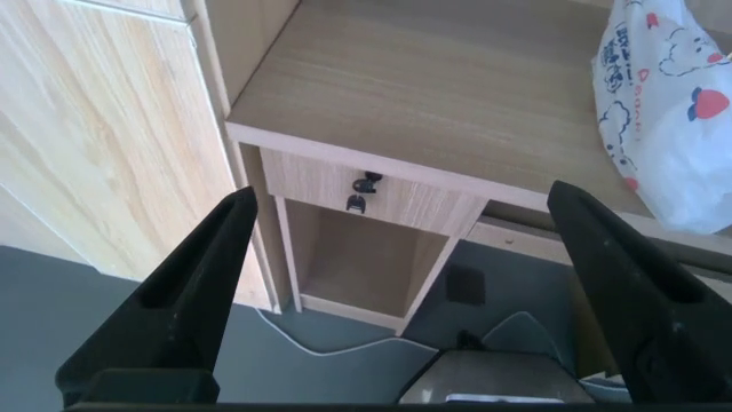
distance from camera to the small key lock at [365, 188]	452 millimetres
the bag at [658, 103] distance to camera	358 millimetres
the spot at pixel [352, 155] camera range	416 millimetres
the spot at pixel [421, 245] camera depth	920 millimetres
